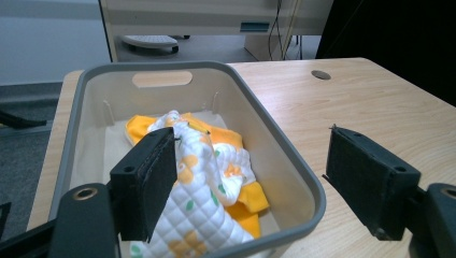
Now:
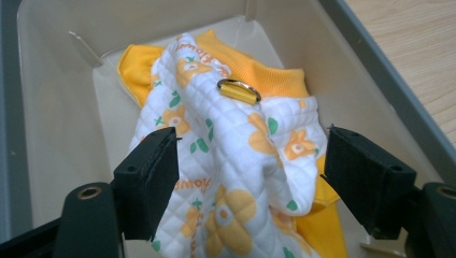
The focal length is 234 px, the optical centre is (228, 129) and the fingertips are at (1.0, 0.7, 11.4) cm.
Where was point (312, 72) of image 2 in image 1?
[247, 140]
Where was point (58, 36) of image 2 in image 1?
[98, 101]
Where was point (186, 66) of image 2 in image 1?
[172, 119]
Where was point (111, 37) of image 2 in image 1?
[126, 109]
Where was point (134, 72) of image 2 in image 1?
[136, 129]
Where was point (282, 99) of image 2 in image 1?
[225, 143]
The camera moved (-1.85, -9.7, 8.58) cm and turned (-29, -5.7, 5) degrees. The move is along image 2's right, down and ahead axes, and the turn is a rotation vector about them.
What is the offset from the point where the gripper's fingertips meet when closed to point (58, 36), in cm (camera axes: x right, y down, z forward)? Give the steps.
Match in image 1: (98, 101)
Lens distortion: small
Corrected for the turn = (98, 101) rotated by (29, 5.7, -5) degrees = (97, -20)
Shift in y = -20 − 36 = -56 px
Pixels from centre = -20 − 129 = -149 px
Depth = (focal length × move down − pixels from centre × move ahead) ÷ shift = (234 × (-9.7) − (-149) × 8.58) ÷ (-56) = (-2269.8 − (-1278.42)) ÷ (-56) = -991.38 ÷ (-56) = 17.7 cm
Right of the camera ≈ -13.0 cm
Down from the camera ≈ -7.1 cm
Offset = (right, down, depth) − fingertips = (-13.0, -7.1, 17.7) − (1.0, 0.7, 11.4) = (-14.0, -7.8, 6.3) cm
Between the fingers? no
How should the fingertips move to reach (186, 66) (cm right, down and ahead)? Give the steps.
Match in image 1: (172, 119)
Lens distortion: small
Corrected for the turn = (172, 119) rotated by (29, 5.7, -5) degrees = (183, -7)
Shift in y = -7 − 66 = -73 px
Pixels from centre = -7 − 129 = -136 px
Depth = (focal length × move down − pixels from centre × move ahead) ÷ shift = (234 × (-9.7) − (-136) × 8.58) ÷ (-73) = (-2269.8 − (-1166.88)) ÷ (-73) = -1102.92 ÷ (-73) = 15.1 cm
Right of the camera = (x − centre x) × depth ÷ focal length = (186 − 228) × 15.1 ÷ 234 = -2.7 cm
Down from the camera = (y − centre y) × depth ÷ focal length = (66 − 129) × 15.1 ÷ 234 = -4.1 cm
Offset = (right, down, depth) − fingertips = (-2.7, -4.1, 15.1) − (1.0, 0.7, 11.4) = (-3.7, -4.8, 3.7) cm
Between the fingers? no
